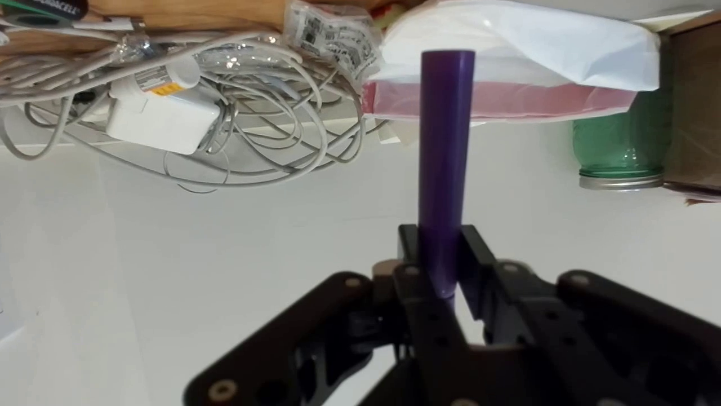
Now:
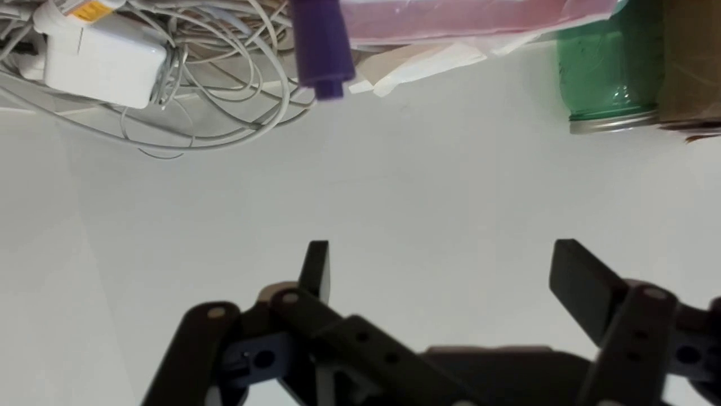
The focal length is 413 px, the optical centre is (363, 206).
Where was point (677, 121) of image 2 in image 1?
[680, 183]
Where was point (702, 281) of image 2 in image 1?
hidden
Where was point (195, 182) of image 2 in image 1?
[224, 213]
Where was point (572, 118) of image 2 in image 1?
[582, 173]
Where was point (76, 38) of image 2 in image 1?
[143, 101]
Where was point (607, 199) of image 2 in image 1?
[611, 248]
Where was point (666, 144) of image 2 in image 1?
[670, 205]
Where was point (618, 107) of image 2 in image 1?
[627, 170]
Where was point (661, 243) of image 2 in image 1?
[659, 292]
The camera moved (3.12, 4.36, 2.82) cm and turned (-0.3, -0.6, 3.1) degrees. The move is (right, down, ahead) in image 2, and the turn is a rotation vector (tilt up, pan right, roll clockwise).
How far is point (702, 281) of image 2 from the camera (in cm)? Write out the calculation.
In image 1: hidden, so can't triangulate
Depth by eye ≈ 53.5 cm
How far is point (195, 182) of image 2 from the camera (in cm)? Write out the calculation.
In image 1: (224, 213)
Lens distortion: small
Without the rotation = (224, 213) rotated by (0.3, 0.6, -3.1) degrees = (229, 218)
Disparity in y = 218 - 182 = 36 px
Pixels from centre = 218 - 206 = 12 px
Depth = (focal length · move down - pixels from centre · move ahead) / disparity = (413 · 4.36 - 12 · 2.82) / 36 = (1800.68 - 33.84) / 36 = 1766.84 / 36 = 49.1 cm
